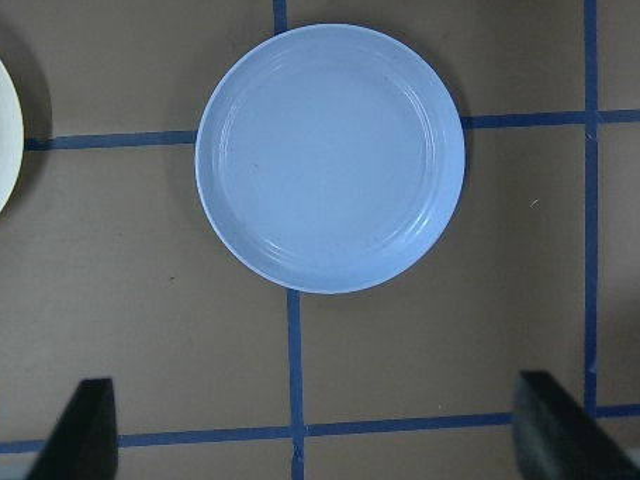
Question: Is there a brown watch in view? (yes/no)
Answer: no

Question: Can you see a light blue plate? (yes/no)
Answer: yes

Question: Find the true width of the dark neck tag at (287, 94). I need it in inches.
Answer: no dark neck tag visible

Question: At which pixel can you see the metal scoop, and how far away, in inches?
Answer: not in view

